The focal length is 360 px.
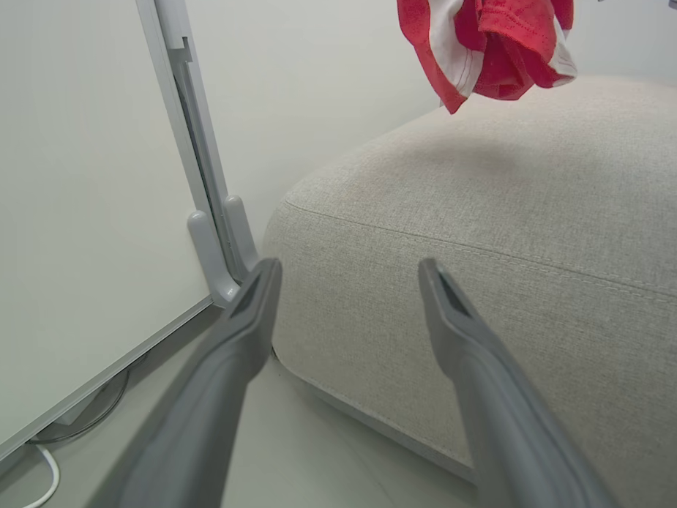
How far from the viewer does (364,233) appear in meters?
0.319

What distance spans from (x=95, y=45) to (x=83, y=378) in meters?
0.451

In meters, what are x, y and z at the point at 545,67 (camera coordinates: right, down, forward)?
(0.167, -0.150, 0.269)

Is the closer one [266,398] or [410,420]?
[410,420]

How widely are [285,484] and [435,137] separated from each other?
0.473m

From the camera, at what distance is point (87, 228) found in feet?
1.593

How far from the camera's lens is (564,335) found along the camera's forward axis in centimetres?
22.8

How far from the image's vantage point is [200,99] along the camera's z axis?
570 mm

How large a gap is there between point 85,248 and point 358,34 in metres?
0.746

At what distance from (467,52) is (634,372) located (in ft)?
0.866

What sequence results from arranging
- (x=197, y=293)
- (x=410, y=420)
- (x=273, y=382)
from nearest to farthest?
(x=410, y=420), (x=273, y=382), (x=197, y=293)

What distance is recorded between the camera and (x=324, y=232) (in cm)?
34.3

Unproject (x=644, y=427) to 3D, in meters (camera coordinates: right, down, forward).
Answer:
(0.196, 0.112, 0.213)

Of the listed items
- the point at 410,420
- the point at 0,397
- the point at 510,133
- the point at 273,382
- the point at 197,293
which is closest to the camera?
the point at 410,420

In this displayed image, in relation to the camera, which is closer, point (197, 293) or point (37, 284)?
point (37, 284)

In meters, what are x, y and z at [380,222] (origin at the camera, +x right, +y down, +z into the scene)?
(0.038, -0.028, 0.315)

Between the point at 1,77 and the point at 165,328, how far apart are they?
1.328ft

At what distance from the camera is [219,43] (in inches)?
22.38

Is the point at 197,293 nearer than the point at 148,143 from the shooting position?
No

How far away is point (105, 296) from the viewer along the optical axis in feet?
1.729

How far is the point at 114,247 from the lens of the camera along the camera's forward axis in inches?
20.55

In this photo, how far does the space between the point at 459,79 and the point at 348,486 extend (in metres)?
0.472

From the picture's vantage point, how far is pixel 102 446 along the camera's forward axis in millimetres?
527
